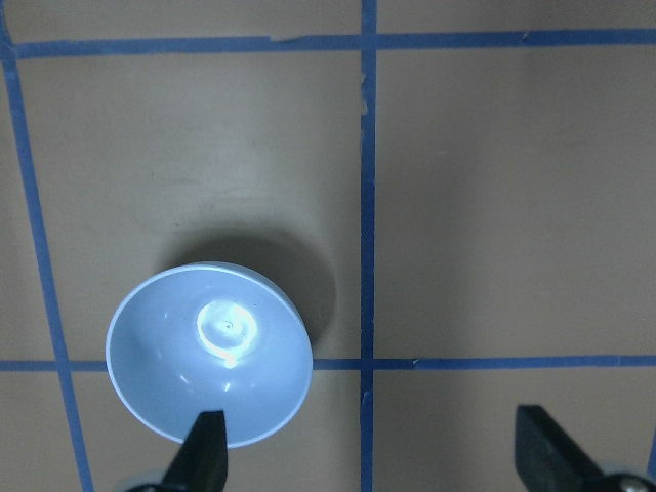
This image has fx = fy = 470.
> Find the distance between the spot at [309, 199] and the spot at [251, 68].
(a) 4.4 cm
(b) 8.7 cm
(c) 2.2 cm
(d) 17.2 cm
(b) 8.7 cm
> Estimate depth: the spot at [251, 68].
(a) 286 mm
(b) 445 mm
(a) 286 mm
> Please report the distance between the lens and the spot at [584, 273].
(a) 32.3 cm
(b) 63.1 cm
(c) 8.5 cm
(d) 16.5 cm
(a) 32.3 cm
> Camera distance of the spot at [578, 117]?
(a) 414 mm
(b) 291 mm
(b) 291 mm
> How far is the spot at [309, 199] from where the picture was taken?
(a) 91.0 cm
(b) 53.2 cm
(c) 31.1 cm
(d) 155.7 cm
(c) 31.1 cm
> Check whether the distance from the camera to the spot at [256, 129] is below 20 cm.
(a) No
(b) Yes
(a) No
